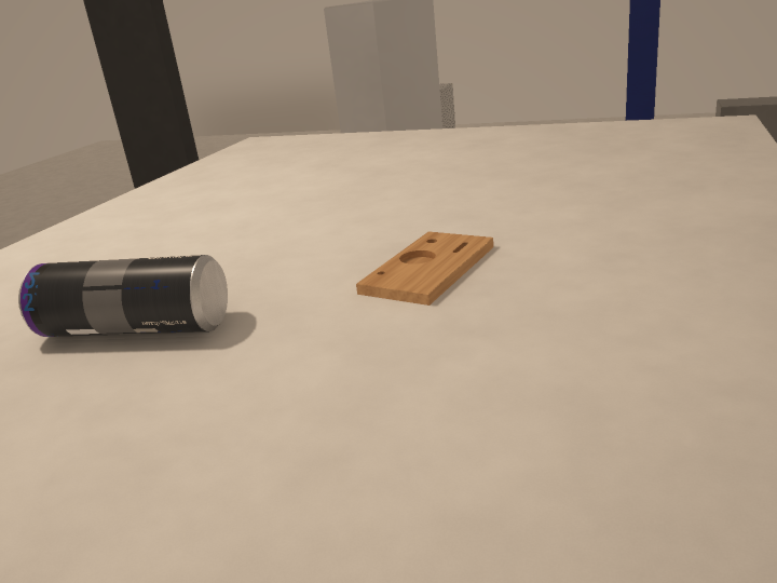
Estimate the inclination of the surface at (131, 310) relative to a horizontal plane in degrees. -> approximately 87 degrees
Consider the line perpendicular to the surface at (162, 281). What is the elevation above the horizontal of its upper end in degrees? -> approximately 45 degrees
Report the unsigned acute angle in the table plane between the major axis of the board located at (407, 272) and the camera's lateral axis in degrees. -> approximately 59 degrees
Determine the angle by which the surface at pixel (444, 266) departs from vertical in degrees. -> approximately 90 degrees
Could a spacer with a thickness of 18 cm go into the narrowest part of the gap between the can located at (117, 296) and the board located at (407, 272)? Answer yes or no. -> no
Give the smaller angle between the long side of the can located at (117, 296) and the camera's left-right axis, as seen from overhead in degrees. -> approximately 8 degrees
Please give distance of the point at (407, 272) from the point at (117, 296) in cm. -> approximately 20 cm
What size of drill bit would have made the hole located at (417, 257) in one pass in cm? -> approximately 3 cm
